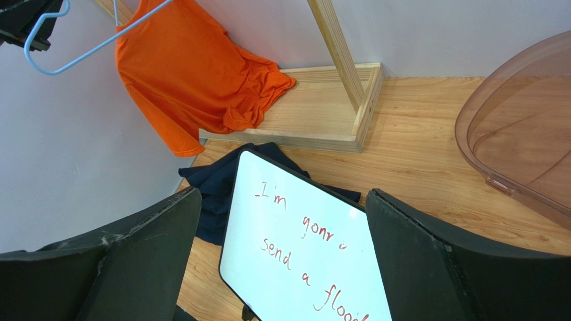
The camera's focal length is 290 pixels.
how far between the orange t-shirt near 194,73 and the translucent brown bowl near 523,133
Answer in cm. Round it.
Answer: about 74 cm
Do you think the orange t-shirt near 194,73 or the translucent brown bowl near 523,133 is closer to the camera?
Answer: the translucent brown bowl
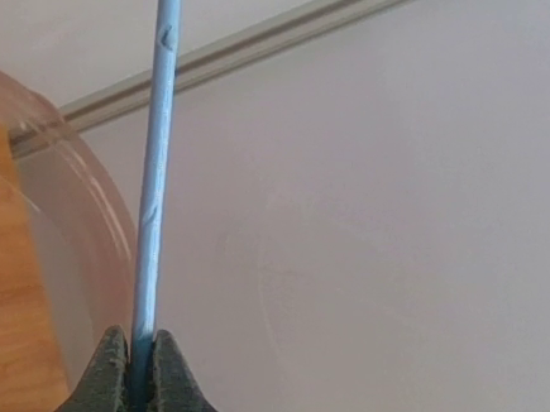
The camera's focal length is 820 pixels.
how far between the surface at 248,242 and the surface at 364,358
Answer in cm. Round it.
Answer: about 17 cm
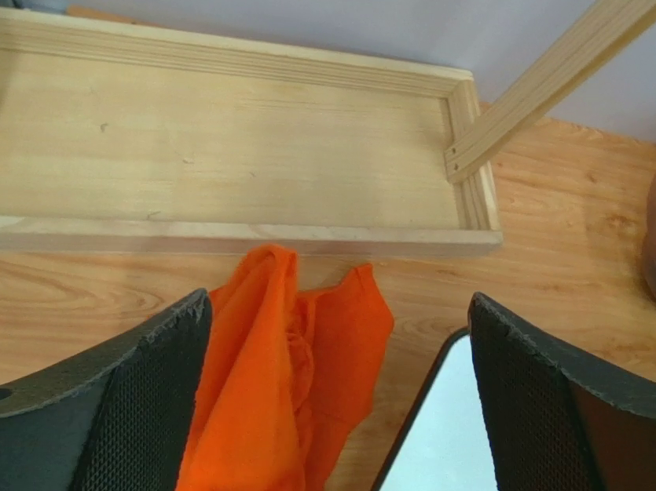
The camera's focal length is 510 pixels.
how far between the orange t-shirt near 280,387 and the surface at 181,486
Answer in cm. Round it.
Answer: about 11 cm
